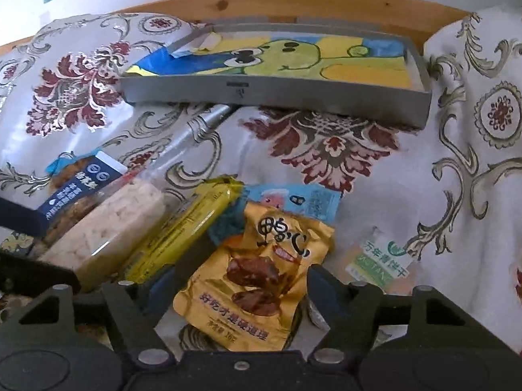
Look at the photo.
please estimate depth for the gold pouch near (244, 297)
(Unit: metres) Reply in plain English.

From the lens, the gold pouch near (244, 297) is about 0.155 metres away.

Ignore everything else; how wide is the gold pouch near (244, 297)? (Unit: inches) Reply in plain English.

The width of the gold pouch near (244, 297) is 2.2 inches.

